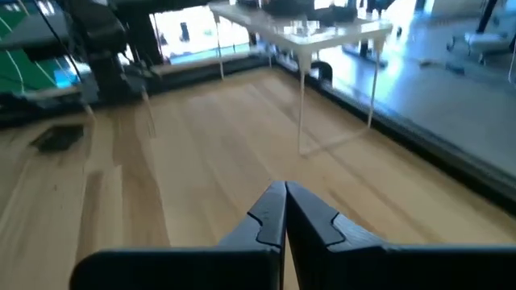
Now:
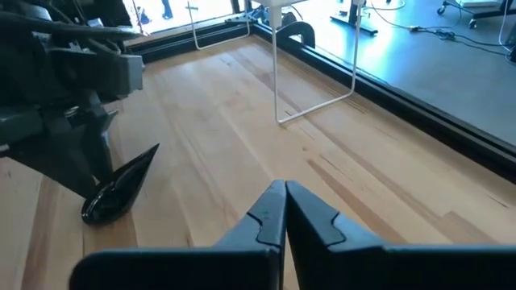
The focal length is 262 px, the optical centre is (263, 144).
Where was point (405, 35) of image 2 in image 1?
[415, 69]
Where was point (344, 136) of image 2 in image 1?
[362, 169]
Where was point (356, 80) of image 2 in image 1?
[373, 115]
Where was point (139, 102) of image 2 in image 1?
[170, 127]
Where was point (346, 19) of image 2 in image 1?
[357, 52]
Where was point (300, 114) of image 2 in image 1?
[320, 146]
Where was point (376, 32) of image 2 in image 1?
[386, 65]
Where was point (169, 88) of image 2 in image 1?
[197, 115]
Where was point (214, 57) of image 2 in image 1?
[238, 88]
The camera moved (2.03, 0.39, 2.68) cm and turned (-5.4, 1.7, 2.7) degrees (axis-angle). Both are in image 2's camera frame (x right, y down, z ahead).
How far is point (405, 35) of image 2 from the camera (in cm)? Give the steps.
Match in image 1: (415, 69)
Lens distortion: small
Corrected for the turn = (415, 69) rotated by (5.4, -1.7, -2.7) degrees = (405, 36)
Parallax in y = 36 - 35 = 1 px, too small to triangulate
Depth ≈ 269.9 cm
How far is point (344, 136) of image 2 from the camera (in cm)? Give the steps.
Match in image 1: (362, 169)
Lens distortion: small
Corrected for the turn = (362, 169) rotated by (5.4, -1.7, -2.7) degrees = (353, 140)
Parallax in x = 353 - 344 = 9 px, too small to triangulate
Depth ≈ 30.6 cm
